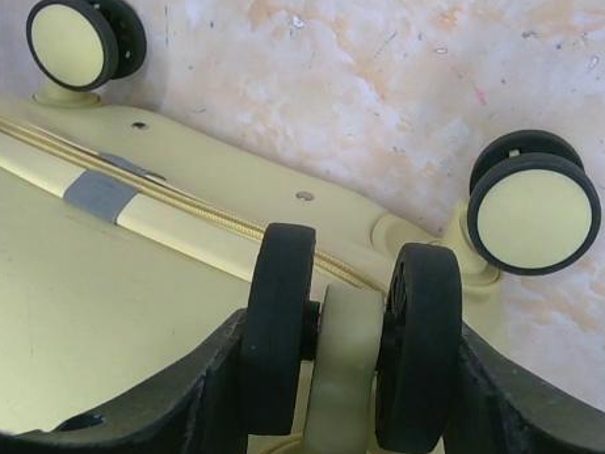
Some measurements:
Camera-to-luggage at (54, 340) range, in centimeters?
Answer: 17.7 cm
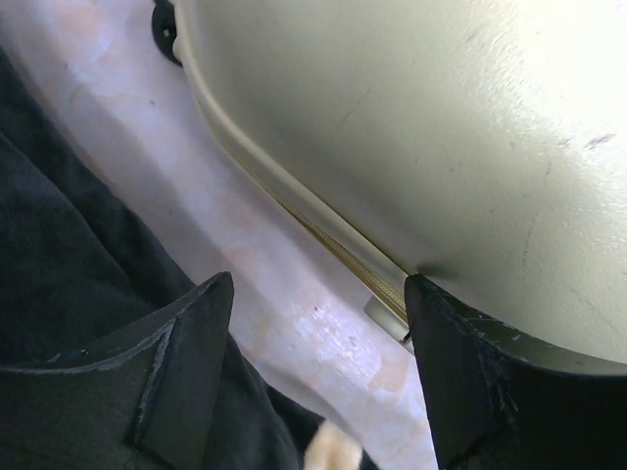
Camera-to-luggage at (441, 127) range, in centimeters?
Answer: 11.0 cm
